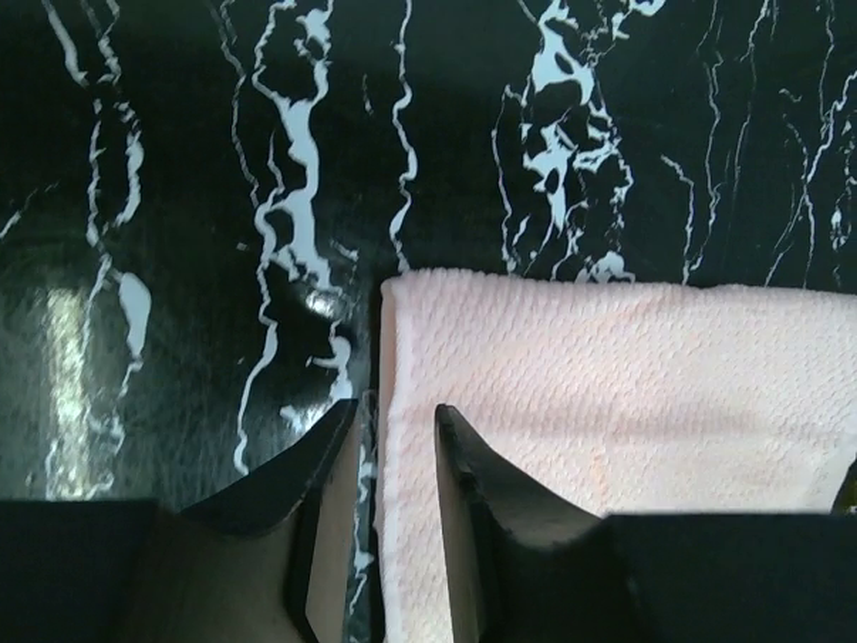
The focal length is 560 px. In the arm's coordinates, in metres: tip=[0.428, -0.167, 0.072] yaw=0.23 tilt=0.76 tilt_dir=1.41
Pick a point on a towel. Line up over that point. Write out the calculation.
Towel: pixel (637, 397)
Going straight down, the gripper lands at: (344, 372)
Error right in the image ≈ 0.126 m
Error up in the image ≈ -0.016 m
Image right, in the arm's axes = (cos(yaw), sin(yaw)) = (cos(0.23), sin(0.23)) = (0.974, 0.228)
Image up, in the arm's axes = (-sin(yaw), cos(yaw)) = (-0.228, 0.974)
Move = error right * image right + error up * image up = 0.126 * (0.974, 0.228) + (-0.016) * (-0.228, 0.974) = (0.126, 0.013) m
Goal = tip + move = (0.428, -0.167) + (0.126, 0.013) = (0.554, -0.154) m
Distance to move = sqrt(0.126^2 + 0.013^2) = 0.127 m
Lined up to begin with (within 0.02 m)? 0.127 >= 0.02, so no
